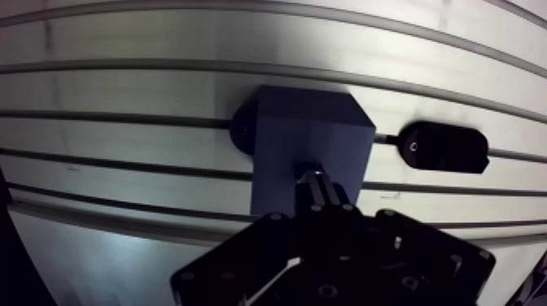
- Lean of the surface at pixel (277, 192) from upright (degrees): 88
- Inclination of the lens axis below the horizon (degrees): 62
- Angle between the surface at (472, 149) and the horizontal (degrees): 43
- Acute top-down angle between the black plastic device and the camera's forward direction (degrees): 88
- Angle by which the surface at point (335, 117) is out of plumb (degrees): 1
